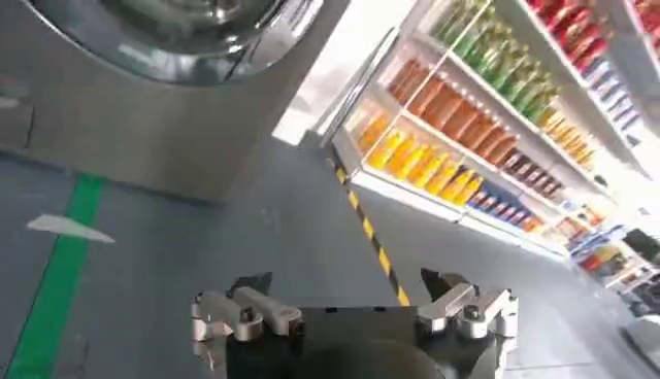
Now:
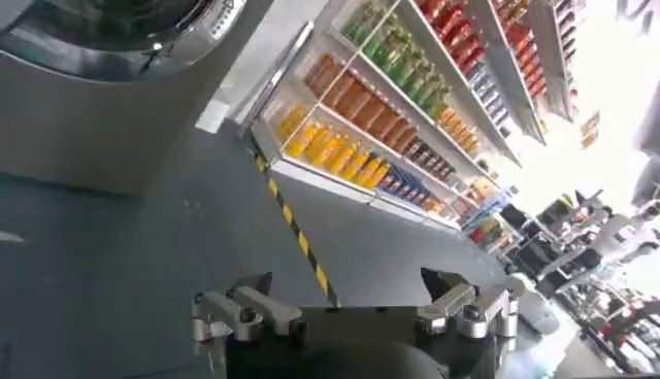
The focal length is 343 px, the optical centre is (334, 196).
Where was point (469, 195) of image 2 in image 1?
[581, 215]
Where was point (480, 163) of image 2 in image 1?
[596, 178]
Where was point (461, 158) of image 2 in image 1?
[571, 172]
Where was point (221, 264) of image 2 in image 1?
[295, 277]
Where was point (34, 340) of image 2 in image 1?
[109, 340]
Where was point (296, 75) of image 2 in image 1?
[380, 83]
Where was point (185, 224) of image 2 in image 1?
[261, 233]
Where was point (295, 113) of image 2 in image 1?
[378, 123]
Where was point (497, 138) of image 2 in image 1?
[621, 148]
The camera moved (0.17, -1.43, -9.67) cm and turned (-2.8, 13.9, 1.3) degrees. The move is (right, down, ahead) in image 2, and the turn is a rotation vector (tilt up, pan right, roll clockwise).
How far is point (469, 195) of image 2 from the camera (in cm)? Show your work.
Same point in image 1: (581, 215)
Lens distortion: small
Without the rotation = (581, 215) rotated by (2.8, -13.9, -1.3) degrees = (472, 193)
Disparity in x = 472 - 469 = 3 px, too small to triangulate
Depth by eye ≈ 348.0 cm
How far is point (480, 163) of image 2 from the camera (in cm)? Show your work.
Same point in image 1: (596, 178)
Lens distortion: small
Without the rotation = (596, 178) rotated by (2.8, -13.9, -1.3) degrees = (483, 160)
Disparity in x = 483 - 480 = 3 px, too small to triangulate
Depth by eye ≈ 300.4 cm
